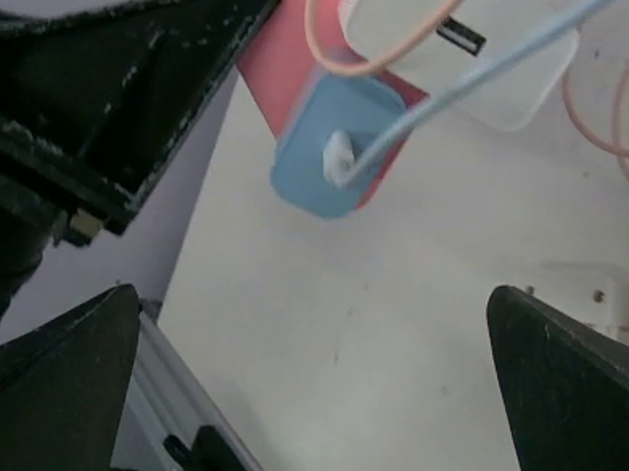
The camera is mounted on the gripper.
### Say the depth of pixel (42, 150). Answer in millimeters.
187

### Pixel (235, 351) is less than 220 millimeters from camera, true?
No

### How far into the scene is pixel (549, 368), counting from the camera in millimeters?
111

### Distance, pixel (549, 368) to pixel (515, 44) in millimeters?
78

